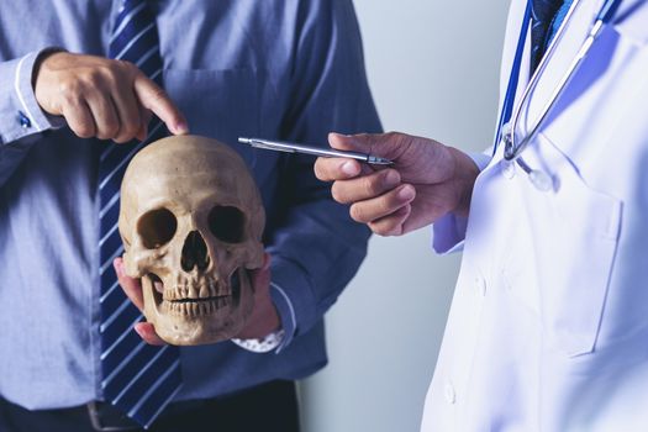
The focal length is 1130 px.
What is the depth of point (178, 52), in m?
1.236
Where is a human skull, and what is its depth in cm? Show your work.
Location: (193, 237)
Opposite edges: (180, 136), (203, 341)
Apparent size = sqrt((203 - 180)^2 + (341 - 136)^2) = 206 px
Real size: about 19.3 cm
Depth = focal length * real size / apparent size = 1130 * 19.3 / 206 = 105.9 cm
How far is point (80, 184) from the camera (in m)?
1.202
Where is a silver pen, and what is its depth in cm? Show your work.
Location: (312, 151)
Opposite edges: (238, 140), (393, 162)
Apparent size = sqrt((393 - 238)^2 + (162 - 140)^2) = 157 px
Real size: about 14.3 cm
Depth = focal length * real size / apparent size = 1130 * 14.3 / 157 = 102.9 cm
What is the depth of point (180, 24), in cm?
123.6
